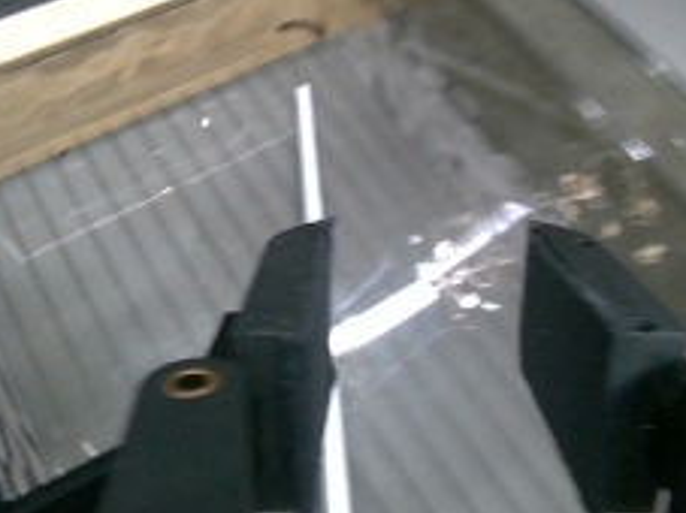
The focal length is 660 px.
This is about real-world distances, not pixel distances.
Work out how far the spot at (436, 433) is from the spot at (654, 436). Roughly 4.8 in.
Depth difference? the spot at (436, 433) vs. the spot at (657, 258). Roughly 1.4 in.
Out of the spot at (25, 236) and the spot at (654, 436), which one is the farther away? The spot at (25, 236).
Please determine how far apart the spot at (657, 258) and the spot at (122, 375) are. Roughly 6.0 in.
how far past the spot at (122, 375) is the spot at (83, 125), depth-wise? Roughly 1.4 in.
